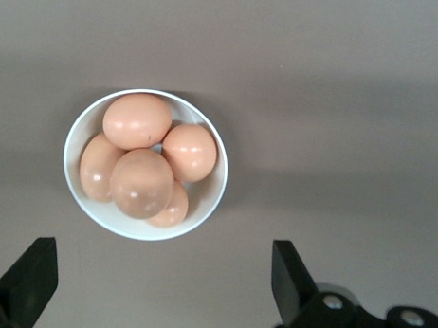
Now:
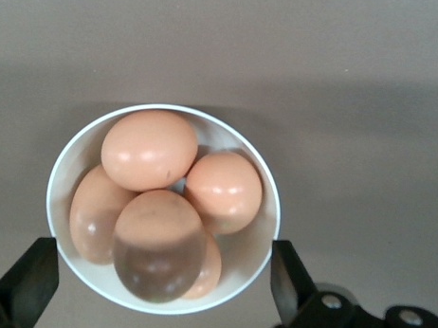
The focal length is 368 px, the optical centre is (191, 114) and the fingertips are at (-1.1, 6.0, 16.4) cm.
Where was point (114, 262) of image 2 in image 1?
[112, 199]
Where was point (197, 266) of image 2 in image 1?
[166, 198]
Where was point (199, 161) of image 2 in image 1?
[172, 130]
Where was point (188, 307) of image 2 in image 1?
[162, 234]
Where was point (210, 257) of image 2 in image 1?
[179, 198]
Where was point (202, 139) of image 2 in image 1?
[176, 115]
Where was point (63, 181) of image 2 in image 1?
[76, 143]
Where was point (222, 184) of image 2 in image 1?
[187, 145]
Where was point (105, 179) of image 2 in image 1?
[106, 141]
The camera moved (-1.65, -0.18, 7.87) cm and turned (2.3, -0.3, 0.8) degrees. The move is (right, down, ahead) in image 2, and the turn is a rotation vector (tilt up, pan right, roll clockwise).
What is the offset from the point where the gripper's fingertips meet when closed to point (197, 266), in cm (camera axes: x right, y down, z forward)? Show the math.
In image 1: (166, 198)
Lens distortion: small
Without the rotation = (166, 198) rotated by (-2.3, 0.3, -0.8) degrees = (169, 214)
Disparity in y = 214 - 266 = -52 px
Pixels from centre = 214 - 114 = 100 px
Depth = (focal length * move down - pixels from centre * move ahead) / disparity = (368 * (-0.18) - 100 * 7.87) / (-52) = (-66.24 - 787) / (-52) = -853.24 / (-52) = 16.4 cm
Right of the camera = (x - centre x) * depth / focal length = (197 - 191) * 16.4 / 368 = 0.3 cm
Down from the camera = (y - centre y) * depth / focal length = (266 - 114) * 16.4 / 368 = 6.8 cm
Offset = (right, down, depth) - fingertips = (0.3, 6.8, 16.4) - (-1.1, 6.0, 16.4) = (1.4, 0.8, 0.0) cm
Between the fingers? yes
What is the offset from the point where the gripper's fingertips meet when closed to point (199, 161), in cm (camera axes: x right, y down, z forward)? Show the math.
In image 1: (172, 130)
Lens distortion: small
Without the rotation = (172, 130) rotated by (-2.3, 0.3, -0.8) degrees = (174, 145)
Disparity in x = 174 - 199 = -25 px
Pixels from centre = 174 - 191 = -17 px
Depth = (focal length * move right - pixels from centre * move ahead) / disparity = (368 * (-1.65) - (-17) * 7.87) / (-25) = (-607.2 - (-133.79)) / (-25) = -473.41 / (-25) = 18.9 cm
Right of the camera = (x - centre x) * depth / focal length = (199 - 191) * 18.9 / 368 = 0.4 cm
Down from the camera = (y - centre y) * depth / focal length = (161 - 114) * 18.9 / 368 = 2.4 cm
Offset = (right, down, depth) - fingertips = (0.4, 2.4, 18.9) - (-1.1, 6.0, 16.4) = (1.5, -3.6, 2.5) cm
Between the fingers? no
